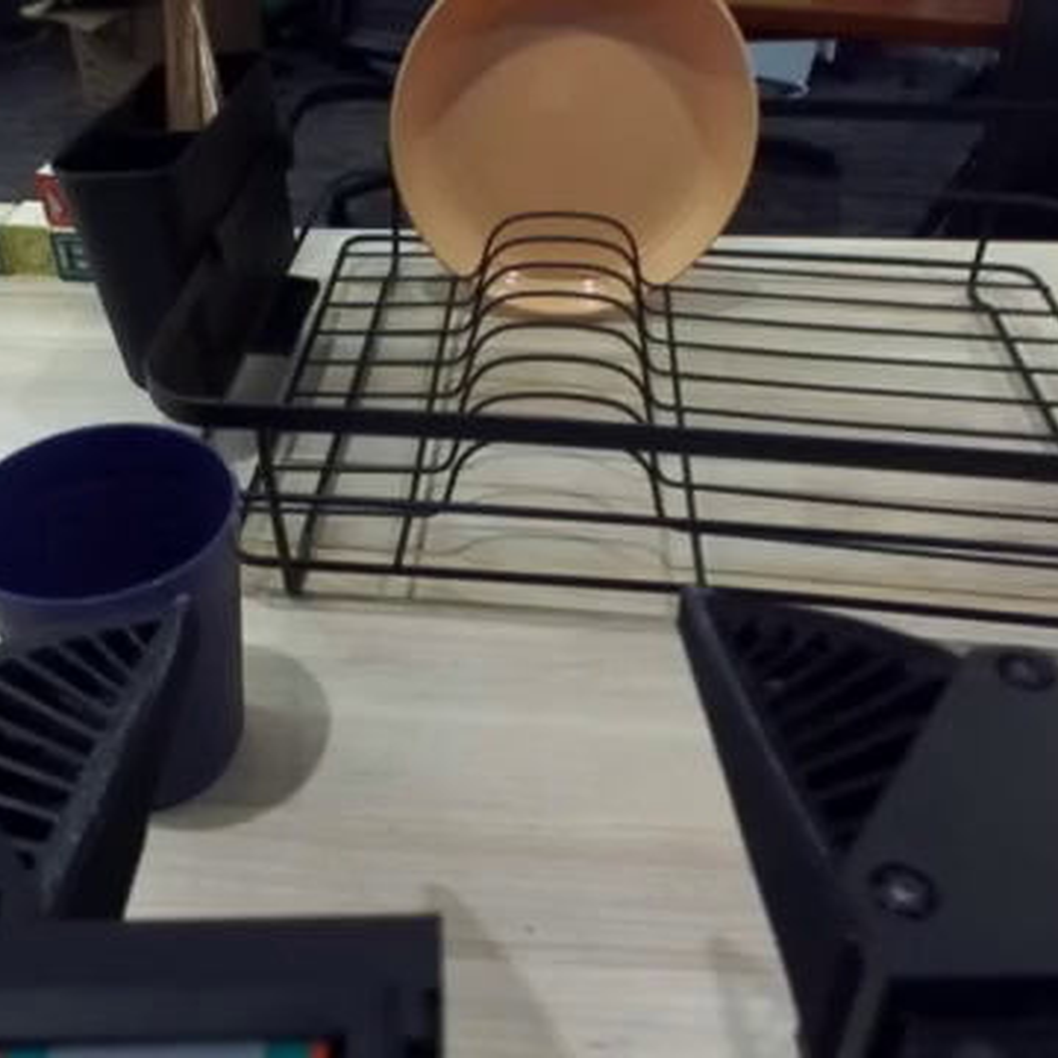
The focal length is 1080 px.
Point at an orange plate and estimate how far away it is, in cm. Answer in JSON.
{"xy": [571, 101], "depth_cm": 52.6}
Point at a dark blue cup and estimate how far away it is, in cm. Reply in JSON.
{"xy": [95, 518], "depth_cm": 32.6}
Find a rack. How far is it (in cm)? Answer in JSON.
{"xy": [636, 480], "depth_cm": 45.8}
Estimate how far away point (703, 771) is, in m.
0.344
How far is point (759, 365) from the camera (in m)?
0.527
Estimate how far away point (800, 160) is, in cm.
284.9
